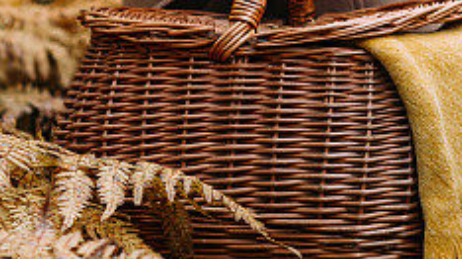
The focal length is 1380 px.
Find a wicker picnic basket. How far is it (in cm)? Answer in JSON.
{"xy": [263, 119], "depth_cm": 145.4}
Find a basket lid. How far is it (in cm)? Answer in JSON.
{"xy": [277, 30], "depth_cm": 146.2}
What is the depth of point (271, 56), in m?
1.469
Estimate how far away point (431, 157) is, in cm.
146.3
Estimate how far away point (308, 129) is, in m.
1.449
